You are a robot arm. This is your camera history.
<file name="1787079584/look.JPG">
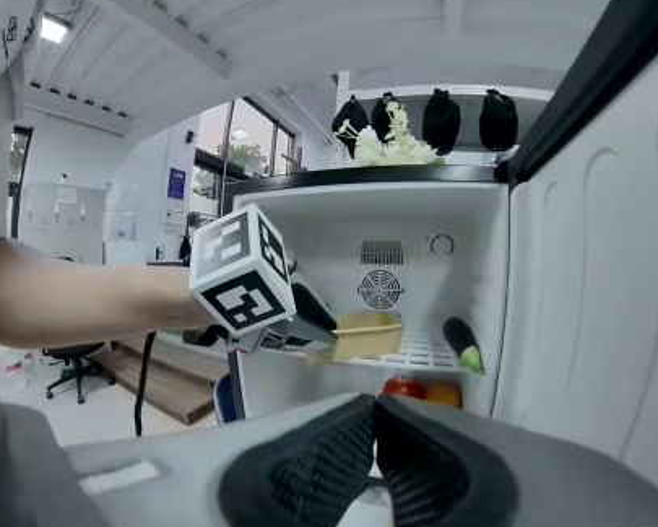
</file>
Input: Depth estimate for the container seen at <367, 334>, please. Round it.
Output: Around 34cm.
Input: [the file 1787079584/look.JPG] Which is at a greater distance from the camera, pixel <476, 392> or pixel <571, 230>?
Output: pixel <476, 392>
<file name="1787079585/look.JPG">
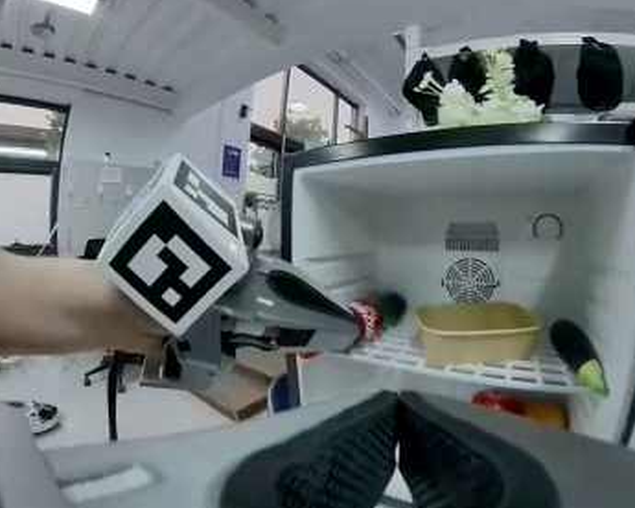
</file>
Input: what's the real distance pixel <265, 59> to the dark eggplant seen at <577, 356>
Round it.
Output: Just about 287cm.
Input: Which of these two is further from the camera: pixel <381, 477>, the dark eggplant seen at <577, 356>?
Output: The dark eggplant seen at <577, 356>, it's more distant.
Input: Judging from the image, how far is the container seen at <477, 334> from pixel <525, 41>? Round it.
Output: Somewhere around 99cm.
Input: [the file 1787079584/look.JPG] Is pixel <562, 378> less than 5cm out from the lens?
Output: no
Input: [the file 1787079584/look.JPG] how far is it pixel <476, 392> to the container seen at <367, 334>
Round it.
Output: Best guess: 18cm.
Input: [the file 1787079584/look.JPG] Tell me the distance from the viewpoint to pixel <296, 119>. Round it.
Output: That's 564cm.
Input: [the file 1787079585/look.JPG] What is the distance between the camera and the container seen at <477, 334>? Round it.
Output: Close to 27cm.
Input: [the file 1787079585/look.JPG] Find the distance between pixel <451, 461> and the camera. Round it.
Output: 6cm or so.
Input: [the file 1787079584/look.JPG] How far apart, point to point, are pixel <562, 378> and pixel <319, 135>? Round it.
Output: roughly 709cm
